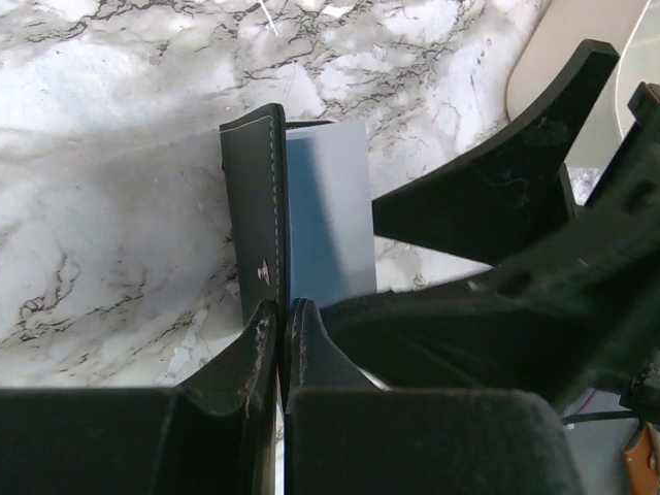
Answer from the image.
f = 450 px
What depth would a depth sensor at the camera report for the point at [642, 190], in millimetres? Answer: 96 mm
What's the 3D distance the point at [223, 331] to the point at [575, 117], in millimetres? Answer: 178 mm
Of the point at [575, 117] and the point at [223, 331], which has the smaller depth? Answer: The point at [575, 117]
How far into the scene is the point at [447, 268], counting from the camera, in millimetres? Answer: 337 mm
Estimate the distance from the camera to the point at [429, 354]. I need it in millimetres. Answer: 143 mm
How far does the point at [129, 335] lie from the point of view of this shot, in millimetres? Answer: 187 mm
How far away from the viewer does the point at [77, 464] sit, in millimetres? Answer: 29 mm
